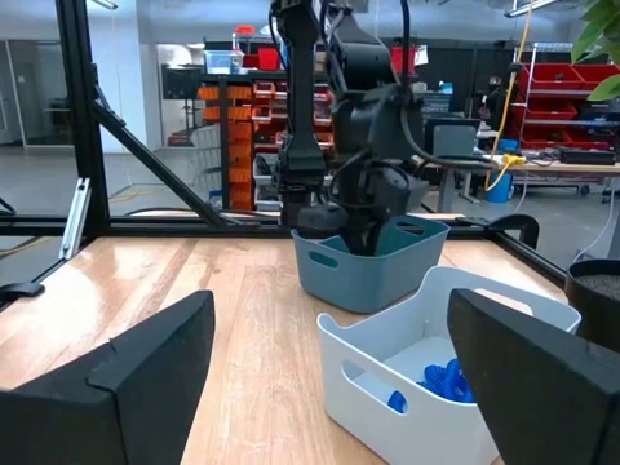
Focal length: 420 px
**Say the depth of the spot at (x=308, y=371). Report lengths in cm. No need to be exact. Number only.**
39

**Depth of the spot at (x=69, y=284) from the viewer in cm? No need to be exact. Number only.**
54

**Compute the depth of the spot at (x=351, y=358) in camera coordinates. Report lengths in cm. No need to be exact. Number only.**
30

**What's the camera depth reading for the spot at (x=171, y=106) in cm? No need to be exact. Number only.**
476

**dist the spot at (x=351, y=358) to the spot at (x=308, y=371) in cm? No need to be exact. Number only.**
10

